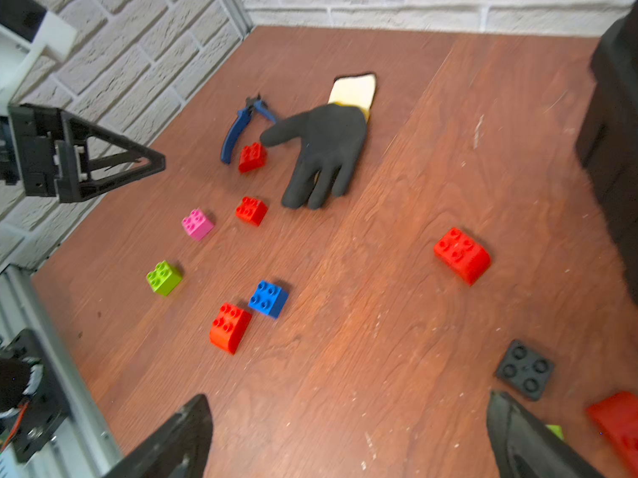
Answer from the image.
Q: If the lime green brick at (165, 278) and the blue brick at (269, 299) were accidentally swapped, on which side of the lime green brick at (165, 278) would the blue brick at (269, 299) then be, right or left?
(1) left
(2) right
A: (1)
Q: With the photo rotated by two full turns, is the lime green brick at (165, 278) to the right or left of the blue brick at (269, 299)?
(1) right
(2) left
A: (2)
